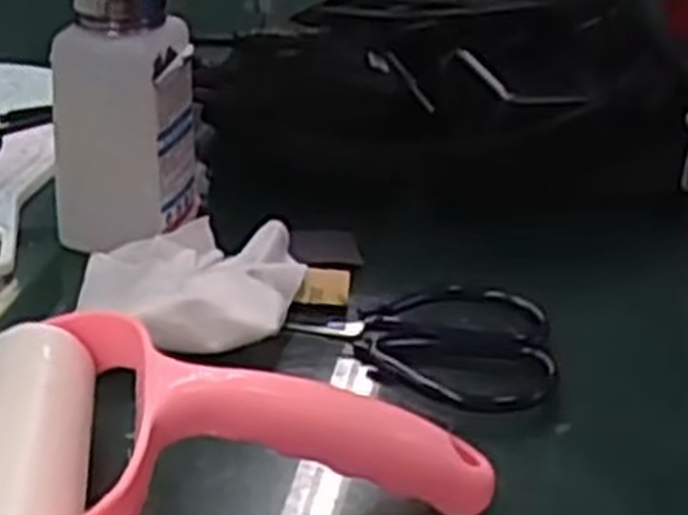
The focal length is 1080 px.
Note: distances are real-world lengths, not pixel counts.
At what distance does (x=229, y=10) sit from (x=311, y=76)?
896 millimetres

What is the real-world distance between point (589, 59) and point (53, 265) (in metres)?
0.306

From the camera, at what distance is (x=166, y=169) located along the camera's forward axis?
18.73 inches

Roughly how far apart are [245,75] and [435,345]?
16.9cm

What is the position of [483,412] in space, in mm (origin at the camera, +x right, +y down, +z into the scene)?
(52, 59, 421)

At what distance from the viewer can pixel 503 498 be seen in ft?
1.256

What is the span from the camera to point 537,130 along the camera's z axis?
21.12 inches

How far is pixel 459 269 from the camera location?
22.69 inches

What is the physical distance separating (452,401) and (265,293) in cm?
8.7

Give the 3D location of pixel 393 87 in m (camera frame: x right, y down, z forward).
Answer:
(0.024, -0.086, 0.555)

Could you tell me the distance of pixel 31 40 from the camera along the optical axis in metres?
1.622

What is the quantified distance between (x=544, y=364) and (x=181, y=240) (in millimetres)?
168

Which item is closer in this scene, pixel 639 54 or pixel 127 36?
pixel 127 36

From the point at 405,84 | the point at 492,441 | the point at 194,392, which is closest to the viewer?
the point at 194,392

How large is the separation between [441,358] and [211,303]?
96 mm

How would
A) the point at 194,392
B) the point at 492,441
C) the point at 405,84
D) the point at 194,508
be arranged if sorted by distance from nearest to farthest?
the point at 194,392
the point at 194,508
the point at 492,441
the point at 405,84

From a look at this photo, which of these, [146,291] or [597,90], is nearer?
[146,291]

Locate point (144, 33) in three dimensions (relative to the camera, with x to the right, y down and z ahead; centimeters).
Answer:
(-8.4, -9.5, 45.0)

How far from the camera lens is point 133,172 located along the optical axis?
483 millimetres

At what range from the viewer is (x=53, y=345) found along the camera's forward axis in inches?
14.32

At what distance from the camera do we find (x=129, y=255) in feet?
1.561

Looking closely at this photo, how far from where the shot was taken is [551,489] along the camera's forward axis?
39.3 centimetres

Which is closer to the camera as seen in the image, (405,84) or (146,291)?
(146,291)
